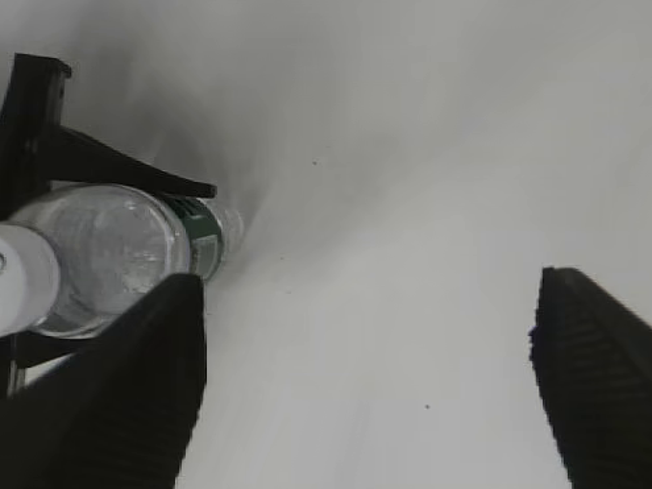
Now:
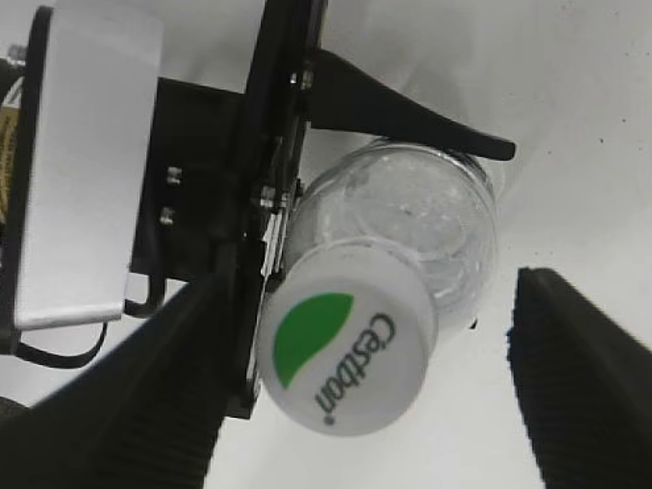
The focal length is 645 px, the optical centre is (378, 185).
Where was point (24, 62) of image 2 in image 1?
out of view
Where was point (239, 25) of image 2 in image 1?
hidden
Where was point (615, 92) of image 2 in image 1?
[314, 141]
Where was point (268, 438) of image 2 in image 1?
hidden
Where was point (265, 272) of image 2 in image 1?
hidden
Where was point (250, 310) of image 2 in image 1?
hidden
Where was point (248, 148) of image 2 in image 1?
out of view
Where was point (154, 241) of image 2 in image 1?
out of view
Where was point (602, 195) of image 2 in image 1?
[317, 219]
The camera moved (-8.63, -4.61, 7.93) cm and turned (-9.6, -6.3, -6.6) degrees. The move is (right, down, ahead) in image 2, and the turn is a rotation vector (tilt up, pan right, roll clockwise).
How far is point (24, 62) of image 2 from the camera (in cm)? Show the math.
Same point in image 1: out of view, so can't triangulate
Depth by eye ≈ 13.9 cm
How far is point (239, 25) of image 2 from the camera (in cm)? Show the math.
Same point in image 1: hidden, so can't triangulate
Depth by eye ≈ 28.7 cm
